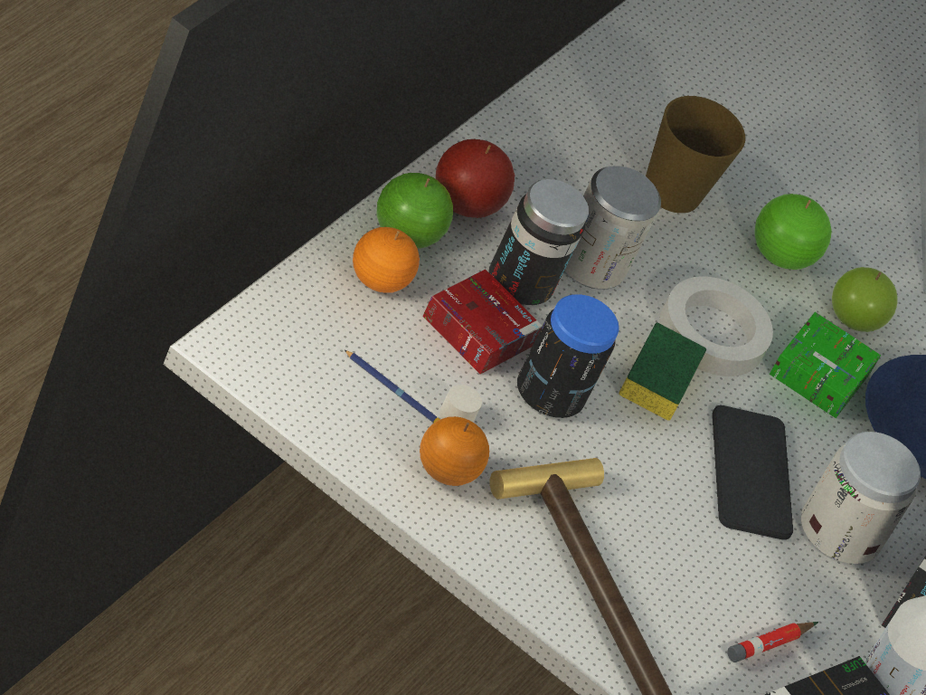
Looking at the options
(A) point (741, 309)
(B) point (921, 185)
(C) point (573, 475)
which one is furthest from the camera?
(B) point (921, 185)

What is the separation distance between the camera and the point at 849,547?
11.338 feet

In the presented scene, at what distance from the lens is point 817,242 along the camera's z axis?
3.694 meters

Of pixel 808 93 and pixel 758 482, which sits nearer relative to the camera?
pixel 758 482

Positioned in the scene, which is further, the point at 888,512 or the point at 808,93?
the point at 808,93

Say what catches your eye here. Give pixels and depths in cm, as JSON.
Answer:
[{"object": "marker", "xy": [768, 641], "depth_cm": 336.0}, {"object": "hammer", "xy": [585, 554], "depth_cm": 334.8}]

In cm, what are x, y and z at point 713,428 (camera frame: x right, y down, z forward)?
(24.5, 7.9, 354.4)

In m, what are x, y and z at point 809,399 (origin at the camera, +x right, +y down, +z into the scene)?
(0.347, 0.052, 3.614)

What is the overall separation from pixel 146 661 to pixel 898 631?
113.9 cm

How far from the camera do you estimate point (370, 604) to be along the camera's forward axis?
4.267m

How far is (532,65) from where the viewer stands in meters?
4.157

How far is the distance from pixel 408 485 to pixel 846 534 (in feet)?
1.402

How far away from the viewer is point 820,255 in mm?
3710

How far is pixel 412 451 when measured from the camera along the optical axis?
3.399m

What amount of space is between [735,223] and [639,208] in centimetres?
22.9

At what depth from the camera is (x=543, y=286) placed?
3556mm

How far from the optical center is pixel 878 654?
10.787ft

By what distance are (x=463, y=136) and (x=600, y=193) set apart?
22.0 centimetres
